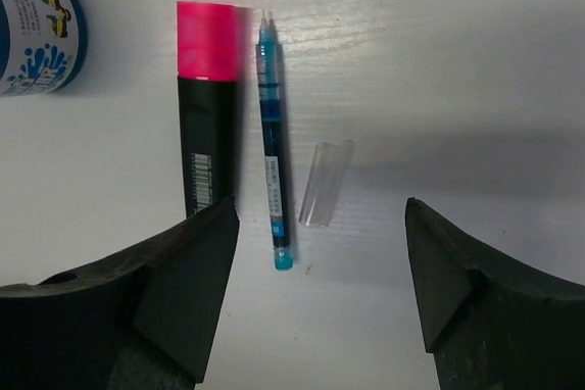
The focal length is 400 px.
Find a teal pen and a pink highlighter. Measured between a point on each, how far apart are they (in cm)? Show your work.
Teal pen: at (266, 48), depth ≈ 17.6 cm
Pink highlighter: at (207, 26), depth ≈ 16.8 cm
Difference in the image plane ≈ 2.5 cm
Depth difference = 17.6 - 16.8 = 0.8 cm
Straight-line distance = √(difference in the image plane² + depth difference²) = √(2.5² + 0.8²) = 2.6 cm
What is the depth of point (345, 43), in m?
0.174
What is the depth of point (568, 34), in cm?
15.7
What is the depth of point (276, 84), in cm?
18.0
